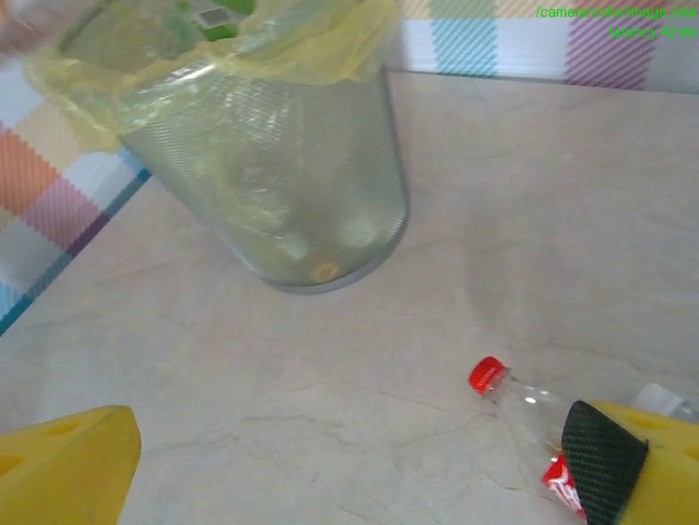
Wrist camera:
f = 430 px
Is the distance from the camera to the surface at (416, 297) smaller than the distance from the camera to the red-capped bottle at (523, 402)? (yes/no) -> no
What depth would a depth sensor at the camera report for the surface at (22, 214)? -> Somewhere near 626 millimeters.
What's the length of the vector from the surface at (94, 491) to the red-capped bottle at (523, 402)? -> Approximately 340 millimeters.
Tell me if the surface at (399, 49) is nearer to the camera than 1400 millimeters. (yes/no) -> yes
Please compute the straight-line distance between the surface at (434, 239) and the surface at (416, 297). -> Roughly 74 millimeters in a straight line.
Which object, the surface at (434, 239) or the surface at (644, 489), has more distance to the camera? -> The more distant is the surface at (434, 239).
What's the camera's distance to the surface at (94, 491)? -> I'd say 78 millimeters.
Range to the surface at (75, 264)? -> I'd estimate 639 millimeters.
